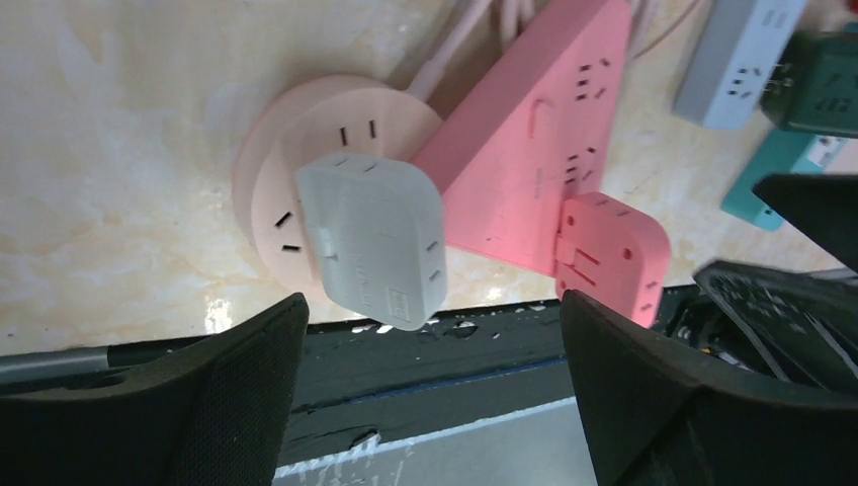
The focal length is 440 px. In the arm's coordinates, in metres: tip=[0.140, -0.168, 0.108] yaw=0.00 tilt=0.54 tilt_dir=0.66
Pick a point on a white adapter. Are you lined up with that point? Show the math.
White adapter: pixel (749, 29)
Spot straight below the gripper: (428, 289)
Gap right in the image ≈ 0.226 m
Gap up in the image ≈ 0.071 m
Image right, in the arm's axes = (cos(yaw), sin(yaw)) = (cos(0.00), sin(0.00)) = (1.000, 0.000)
Image up, in the arm's axes = (-sin(yaw), cos(yaw)) = (0.000, 1.000)
Move = gap right · image right + gap up · image up = 0.226 · (1.000, 0.000) + 0.071 · (0.000, 1.000) = (0.226, 0.071) m
Goal = tip + move = (0.140, -0.168) + (0.226, 0.071) = (0.366, -0.097) m
Distance to move = √(0.226² + 0.071²) = 0.237 m
Lined up (within 0.02 m)? 0.237 ≥ 0.02, so no
